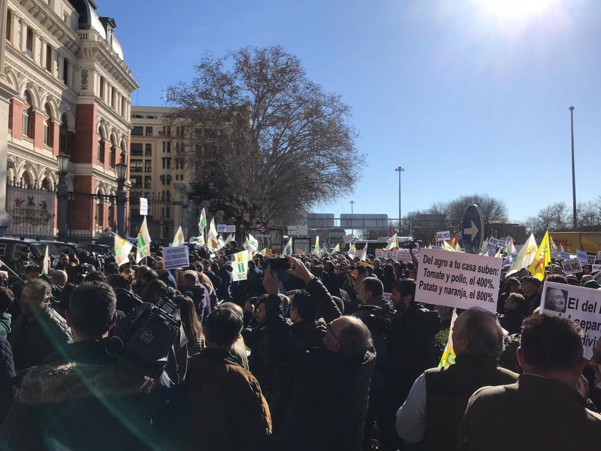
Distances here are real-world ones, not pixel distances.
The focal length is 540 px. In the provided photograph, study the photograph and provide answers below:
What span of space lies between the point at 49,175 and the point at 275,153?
1505 cm

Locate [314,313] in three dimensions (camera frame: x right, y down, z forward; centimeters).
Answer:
(12, 75, 461)

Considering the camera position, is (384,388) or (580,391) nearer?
(580,391)

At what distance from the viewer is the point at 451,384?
3.05 m

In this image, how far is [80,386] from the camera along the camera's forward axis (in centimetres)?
230

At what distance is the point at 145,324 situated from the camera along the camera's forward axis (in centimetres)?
243

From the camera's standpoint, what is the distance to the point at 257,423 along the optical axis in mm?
2838

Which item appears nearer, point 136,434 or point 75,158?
point 136,434

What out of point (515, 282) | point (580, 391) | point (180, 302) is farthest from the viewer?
point (515, 282)

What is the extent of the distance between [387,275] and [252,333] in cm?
757

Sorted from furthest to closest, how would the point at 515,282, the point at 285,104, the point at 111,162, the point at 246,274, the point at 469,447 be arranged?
the point at 111,162, the point at 285,104, the point at 246,274, the point at 515,282, the point at 469,447

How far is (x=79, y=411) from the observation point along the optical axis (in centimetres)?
228

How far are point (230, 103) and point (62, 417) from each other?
34.8 m

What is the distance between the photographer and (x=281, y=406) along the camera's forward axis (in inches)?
147

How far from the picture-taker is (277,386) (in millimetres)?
3727

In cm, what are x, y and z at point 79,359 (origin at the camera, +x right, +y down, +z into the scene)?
(-98, 60, 238)

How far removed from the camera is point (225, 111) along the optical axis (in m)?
35.9

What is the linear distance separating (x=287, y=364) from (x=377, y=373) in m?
1.87

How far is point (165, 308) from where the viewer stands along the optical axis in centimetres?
292

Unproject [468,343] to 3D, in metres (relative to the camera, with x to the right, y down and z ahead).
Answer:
(0.98, 0.69, 3.13)

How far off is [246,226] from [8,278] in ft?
114

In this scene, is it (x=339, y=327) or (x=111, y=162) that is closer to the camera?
(x=339, y=327)

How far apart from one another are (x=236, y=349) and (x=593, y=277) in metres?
9.66
